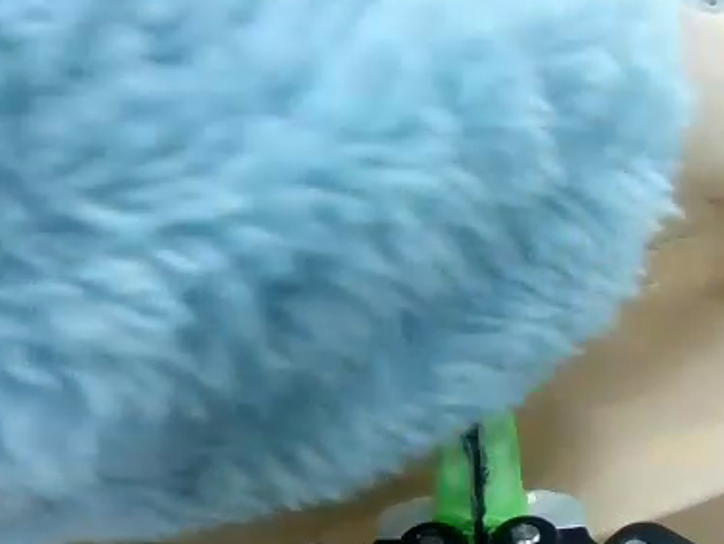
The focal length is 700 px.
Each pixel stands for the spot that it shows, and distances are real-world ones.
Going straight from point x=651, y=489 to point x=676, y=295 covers seven centimetres.
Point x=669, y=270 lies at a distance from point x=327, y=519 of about fourteen centimetres.
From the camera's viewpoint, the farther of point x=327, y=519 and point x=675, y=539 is point x=327, y=519.
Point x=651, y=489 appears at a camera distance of sixteen centimetres.
